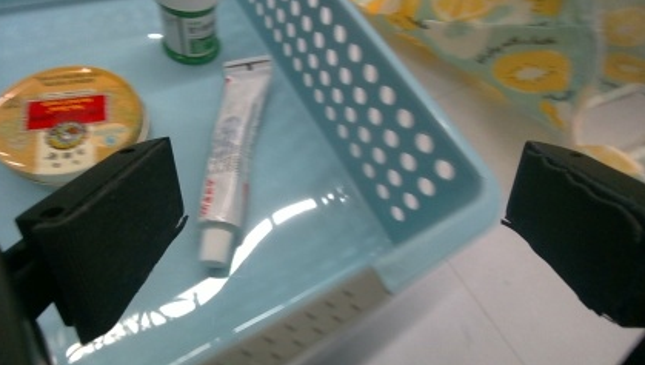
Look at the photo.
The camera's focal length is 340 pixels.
estimated 3D distance, the white tube at (230, 159) to the round flat tin at (63, 122) = 8.5 centimetres
the white tube at (230, 159) vs the small green-labelled bottle at (187, 31) nearer camera = The white tube
depth at the round flat tin at (63, 122) = 16.9 centimetres
the spot at pixel (573, 96) depth estimate = 21.7 centimetres
distance from the spot at pixel (145, 265) to the small green-labelled bottle at (187, 31) = 18.3 centimetres
greater camera distance (the spot at pixel (231, 73), the spot at pixel (110, 250)) = The spot at pixel (231, 73)
the spot at pixel (491, 71) depth (from camera) = 24.0 centimetres
viewer distance to the spot at pixel (408, 131) = 15.5 centimetres
